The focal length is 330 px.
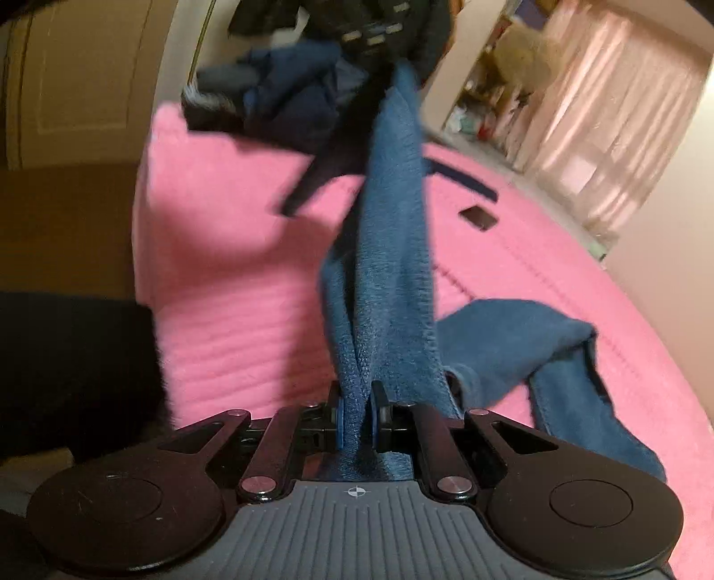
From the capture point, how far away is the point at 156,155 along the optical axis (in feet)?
1.322

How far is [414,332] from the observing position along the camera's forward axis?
140 mm

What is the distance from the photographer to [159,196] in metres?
0.332

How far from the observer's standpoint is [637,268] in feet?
3.227

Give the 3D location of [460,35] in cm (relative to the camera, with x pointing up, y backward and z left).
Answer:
(153.9, -132.8, -57.4)

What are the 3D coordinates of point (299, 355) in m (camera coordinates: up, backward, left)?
(-0.034, -0.246, 0.044)

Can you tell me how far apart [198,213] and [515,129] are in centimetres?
217.4

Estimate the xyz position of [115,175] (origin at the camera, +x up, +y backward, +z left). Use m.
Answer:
(0.707, -1.302, 1.271)

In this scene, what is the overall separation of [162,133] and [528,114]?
2110 millimetres

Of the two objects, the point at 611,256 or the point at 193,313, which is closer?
the point at 193,313

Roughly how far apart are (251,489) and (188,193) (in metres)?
0.393

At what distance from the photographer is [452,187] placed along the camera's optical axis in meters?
0.778

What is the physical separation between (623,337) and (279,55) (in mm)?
908

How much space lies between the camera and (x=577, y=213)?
1.667 metres

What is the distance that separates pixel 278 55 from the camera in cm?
47.2

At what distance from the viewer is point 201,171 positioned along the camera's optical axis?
1.334 ft

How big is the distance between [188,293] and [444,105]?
2050mm

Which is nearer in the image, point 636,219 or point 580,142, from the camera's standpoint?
point 636,219

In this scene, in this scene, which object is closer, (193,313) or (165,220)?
(193,313)

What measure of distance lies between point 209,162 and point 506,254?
535 mm

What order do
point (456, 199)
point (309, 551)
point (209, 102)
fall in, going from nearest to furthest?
1. point (309, 551)
2. point (209, 102)
3. point (456, 199)

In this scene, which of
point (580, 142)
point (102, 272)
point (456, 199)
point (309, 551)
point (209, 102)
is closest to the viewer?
point (309, 551)

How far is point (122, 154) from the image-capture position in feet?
4.239
